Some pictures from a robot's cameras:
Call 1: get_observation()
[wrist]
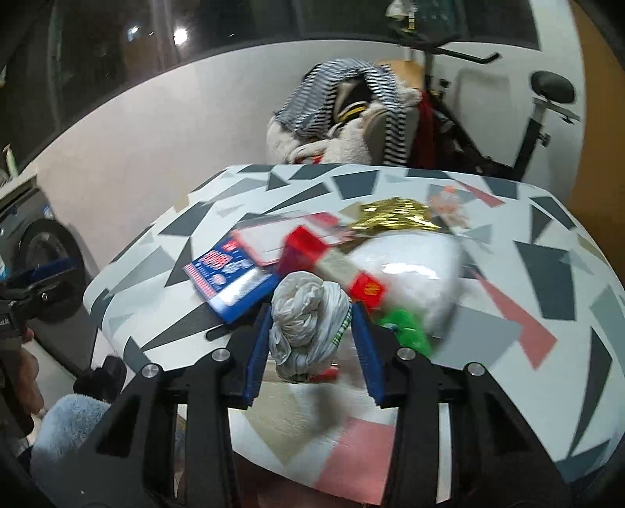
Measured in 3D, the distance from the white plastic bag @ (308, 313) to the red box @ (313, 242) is 85 mm.
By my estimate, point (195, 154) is 979 mm from the camera.
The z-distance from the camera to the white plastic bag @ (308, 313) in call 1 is 110 mm.
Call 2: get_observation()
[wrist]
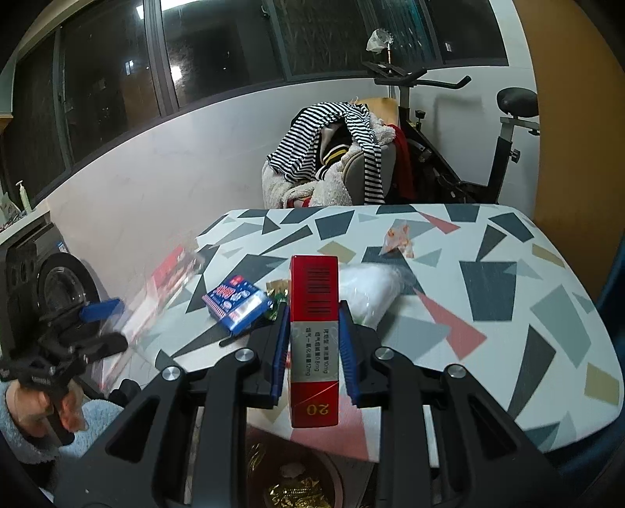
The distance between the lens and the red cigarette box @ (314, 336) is 106 mm.
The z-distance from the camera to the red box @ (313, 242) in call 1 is 187 mm.
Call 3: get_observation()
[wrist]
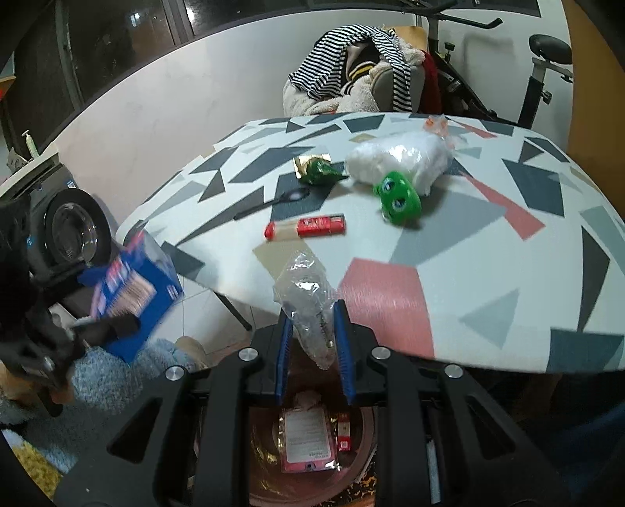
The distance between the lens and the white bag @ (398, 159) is 215 mm.
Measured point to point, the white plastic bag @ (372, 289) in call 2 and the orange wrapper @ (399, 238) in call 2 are 173 mm apart.
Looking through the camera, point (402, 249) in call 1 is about 196 mm away.
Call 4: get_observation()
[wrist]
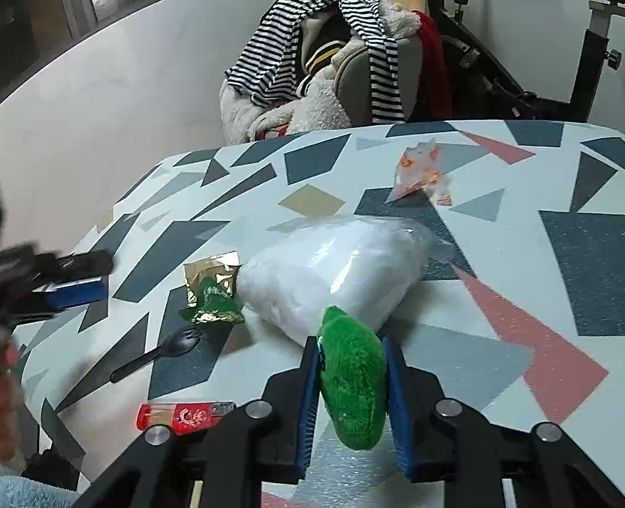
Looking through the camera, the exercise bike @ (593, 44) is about 450 mm away.
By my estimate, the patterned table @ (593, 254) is 191 mm from the camera.
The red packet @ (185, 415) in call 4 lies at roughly 189 mm from the camera.
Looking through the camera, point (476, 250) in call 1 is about 258 mm away.
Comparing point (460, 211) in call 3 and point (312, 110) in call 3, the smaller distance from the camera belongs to point (460, 211) in call 3.
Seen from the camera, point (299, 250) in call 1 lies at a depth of 181 mm.
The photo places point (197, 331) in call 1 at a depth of 233 mm.
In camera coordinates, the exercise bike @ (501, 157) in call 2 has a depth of 660 mm.
